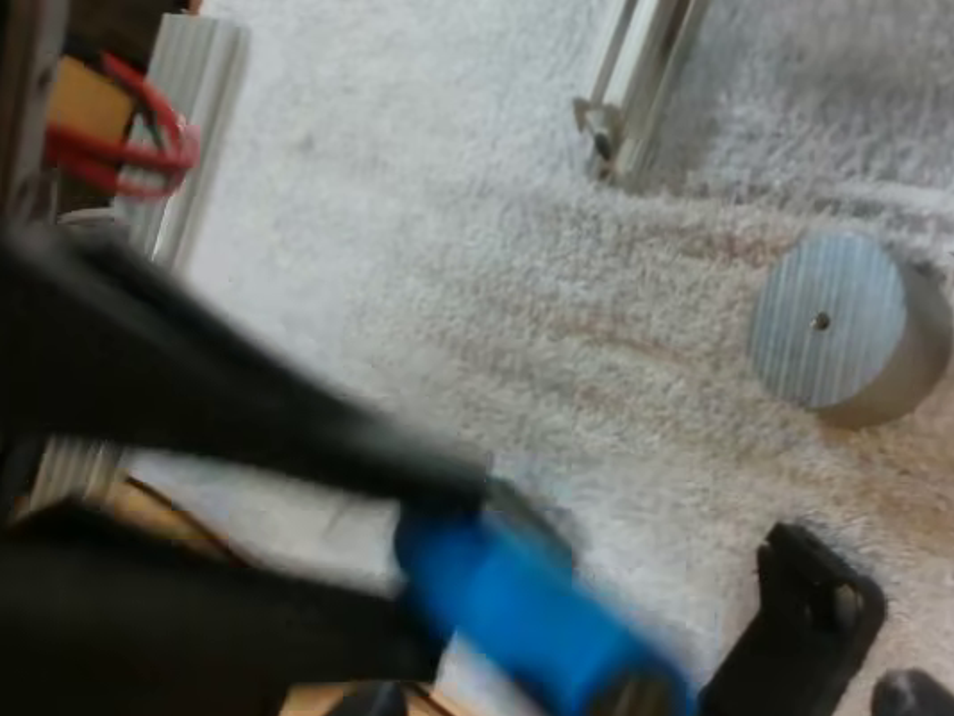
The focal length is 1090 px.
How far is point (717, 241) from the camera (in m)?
0.365
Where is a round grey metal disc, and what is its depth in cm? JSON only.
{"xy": [842, 325], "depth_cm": 29.8}
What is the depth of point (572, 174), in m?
0.418
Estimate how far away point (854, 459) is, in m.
0.320
